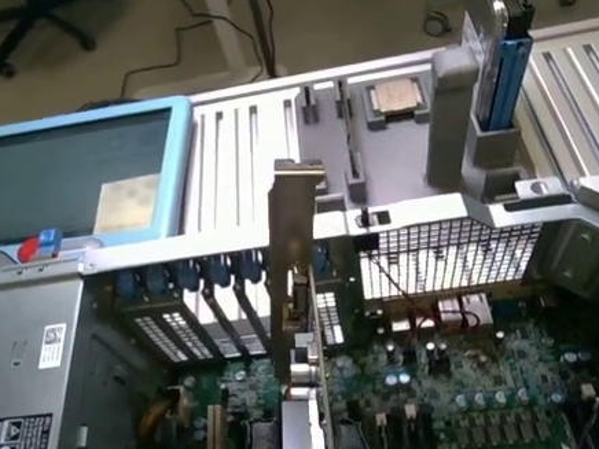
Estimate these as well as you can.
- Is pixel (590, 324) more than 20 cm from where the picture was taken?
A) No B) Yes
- B
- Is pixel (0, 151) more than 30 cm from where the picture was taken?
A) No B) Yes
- B
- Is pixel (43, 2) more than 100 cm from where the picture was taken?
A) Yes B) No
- A
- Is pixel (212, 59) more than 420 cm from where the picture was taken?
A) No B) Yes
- A
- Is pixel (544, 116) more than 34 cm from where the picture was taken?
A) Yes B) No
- A
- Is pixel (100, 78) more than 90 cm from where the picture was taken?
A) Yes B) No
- A
